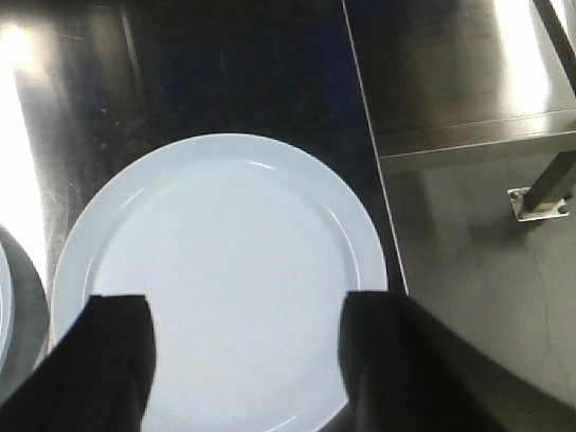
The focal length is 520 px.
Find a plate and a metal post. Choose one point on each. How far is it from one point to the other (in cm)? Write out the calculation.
Plate: pixel (243, 238), depth ~ 31.3 cm
Metal post: pixel (541, 201), depth ~ 98.3 cm
Difference in the image plane ~ 56.1 cm
Depth difference = 98.3 - 31.3 = 67.0 cm
Distance = sqrt(difference in the image plane**2 + depth difference**2) = sqrt(56.1**2 + 67.0**2) = 87.4 cm
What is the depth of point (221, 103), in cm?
36.9
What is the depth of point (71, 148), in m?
0.371
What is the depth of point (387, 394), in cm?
8.0
